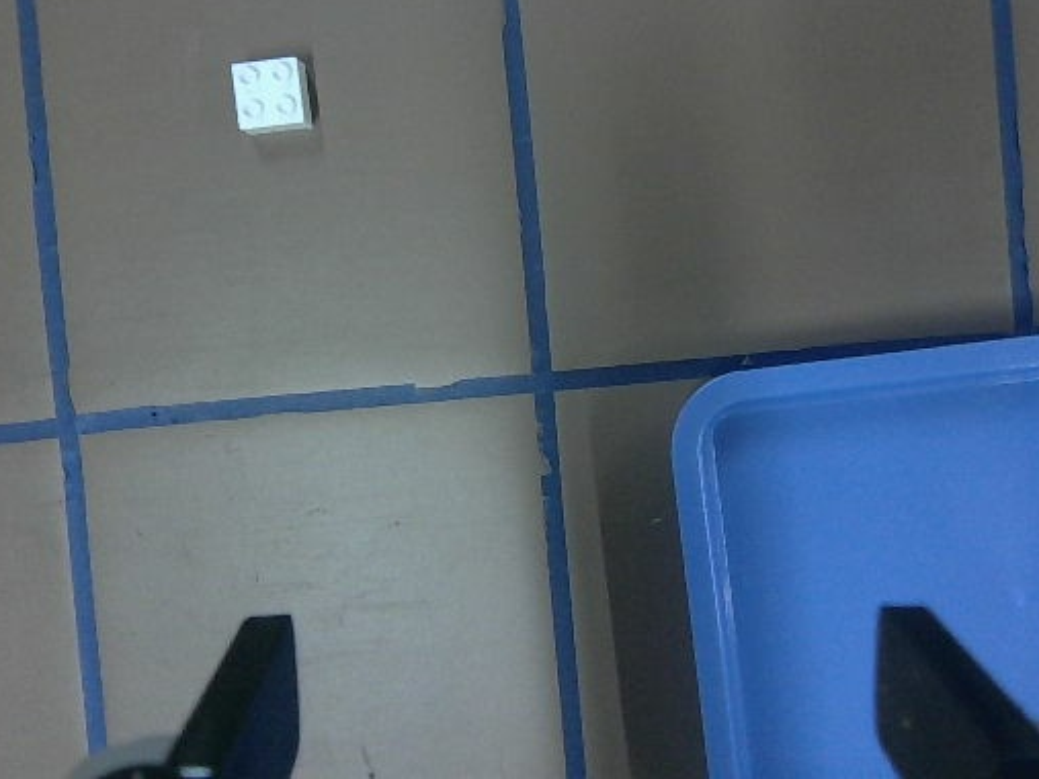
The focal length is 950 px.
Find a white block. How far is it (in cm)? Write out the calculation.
Position in the image: (269, 87)
Edge pixels: (237, 100), (308, 91)
Size in pixels = √((308 − 237)² + (100 − 91)²) = 72 px
Actual size ≈ 3.4 cm
Depth = focal length × actual size / size in pixels = 950 × 3.4 / 72 = 44.9 cm
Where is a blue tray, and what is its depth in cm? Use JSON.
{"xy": [972, 482], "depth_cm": 47.2}
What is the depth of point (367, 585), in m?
0.477
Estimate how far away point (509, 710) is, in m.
0.477
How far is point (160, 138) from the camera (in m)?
0.475
